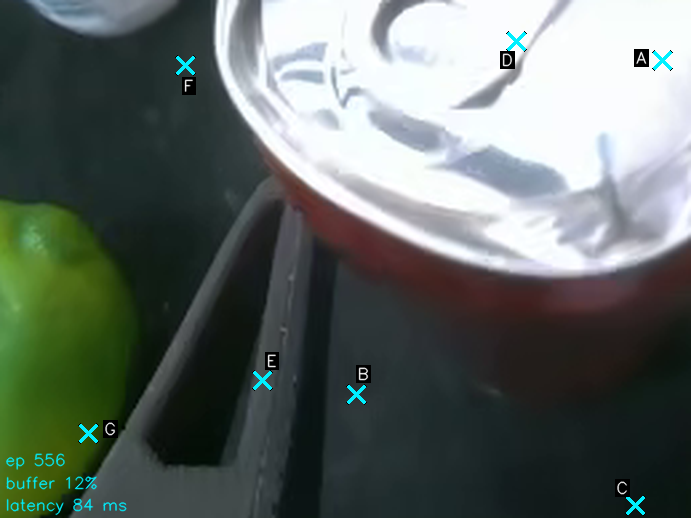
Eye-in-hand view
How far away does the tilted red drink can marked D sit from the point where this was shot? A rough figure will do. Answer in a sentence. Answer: The tilted red drink can marked D appears at a camera distance of 9 cm.
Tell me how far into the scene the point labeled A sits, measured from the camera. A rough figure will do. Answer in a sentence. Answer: The distance between the lens and the point labeled A is 9 cm.
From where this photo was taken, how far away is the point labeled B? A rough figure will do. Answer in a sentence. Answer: Seen from the camera, the point labeled B lies at a depth of 21 cm.
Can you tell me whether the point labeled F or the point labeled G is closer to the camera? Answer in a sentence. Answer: Comparing how far the point labeled F and the point labeled G are from the camera, the nearer is the point labeled G.
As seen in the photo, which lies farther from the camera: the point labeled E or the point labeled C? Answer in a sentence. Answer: Of the point labeled E and the point labeled C, the one farther from the camera is the point labeled C.
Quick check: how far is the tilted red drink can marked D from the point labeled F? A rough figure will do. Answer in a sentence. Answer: Between the tilted red drink can marked D and the point labeled F, the distance is 17 cm.
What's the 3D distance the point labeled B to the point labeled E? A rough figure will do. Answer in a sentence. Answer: The Euclidean distance from the point labeled B to the point labeled E measures 11 cm.
